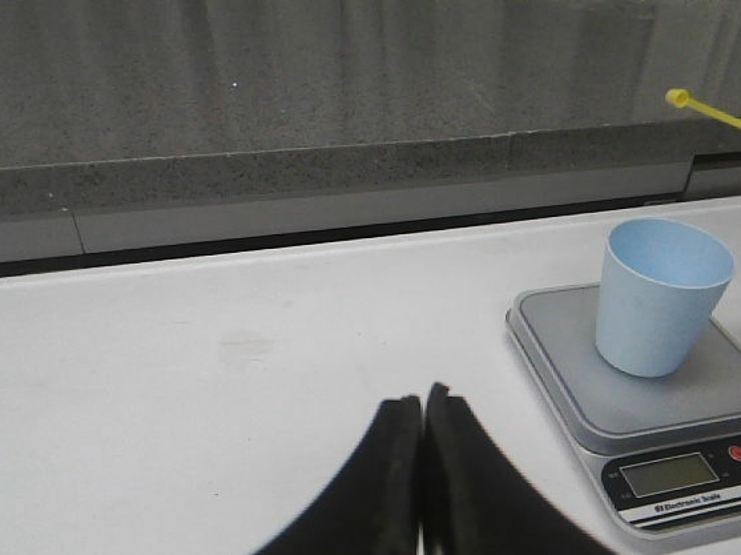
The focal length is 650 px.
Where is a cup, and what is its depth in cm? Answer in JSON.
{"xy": [667, 318], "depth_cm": 38.2}
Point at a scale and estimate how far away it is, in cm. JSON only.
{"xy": [691, 449], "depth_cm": 40.0}
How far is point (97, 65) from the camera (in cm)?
64.3
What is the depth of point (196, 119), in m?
0.558
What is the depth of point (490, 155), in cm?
57.4
